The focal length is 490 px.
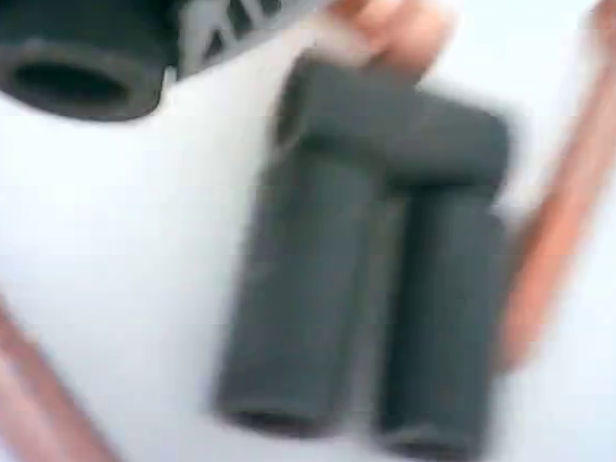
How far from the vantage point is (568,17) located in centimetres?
14.2

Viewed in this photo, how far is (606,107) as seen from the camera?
14.7cm

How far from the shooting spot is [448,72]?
15.3cm

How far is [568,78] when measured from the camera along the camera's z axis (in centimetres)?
14.8

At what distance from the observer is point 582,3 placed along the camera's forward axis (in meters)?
0.140

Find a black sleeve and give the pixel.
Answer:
[73, 69]
